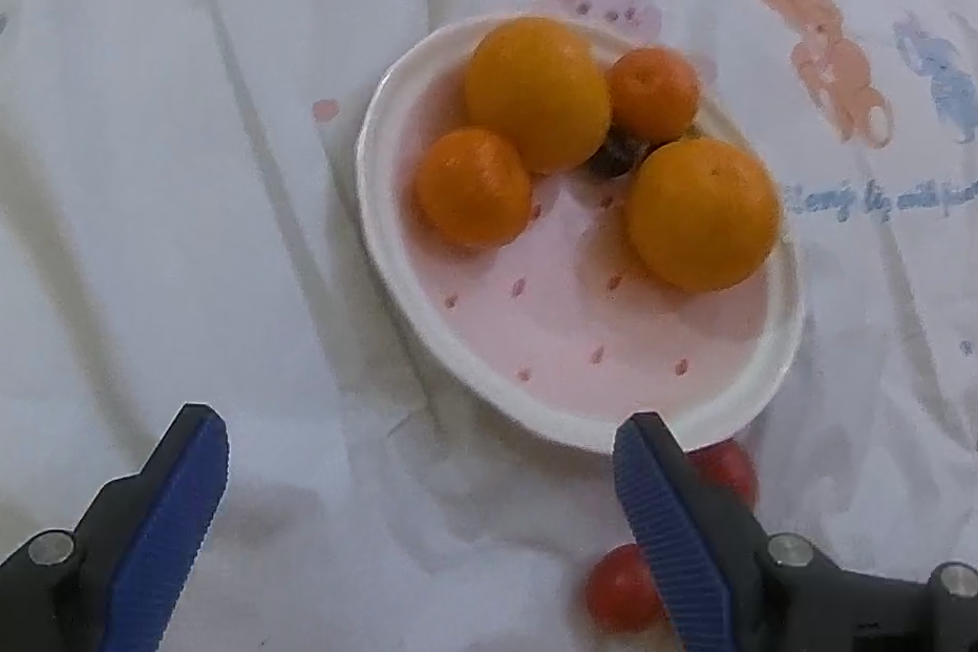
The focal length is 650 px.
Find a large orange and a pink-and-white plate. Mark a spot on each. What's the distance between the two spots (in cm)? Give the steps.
Large orange: pixel (533, 82), depth ≈ 22.7 cm
Pink-and-white plate: pixel (557, 323), depth ≈ 24.0 cm
Offset in the image plane ≈ 8.9 cm
Depth offset = 24.0 - 22.7 = 1.3 cm
Straight-line distance = √(offset in the image plane² + depth offset²) = √(8.9² + 1.3²) = 9.0 cm
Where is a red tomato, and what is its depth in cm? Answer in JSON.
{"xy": [621, 598], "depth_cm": 18.0}
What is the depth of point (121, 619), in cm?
6.4
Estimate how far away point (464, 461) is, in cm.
20.3
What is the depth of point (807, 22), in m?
0.349
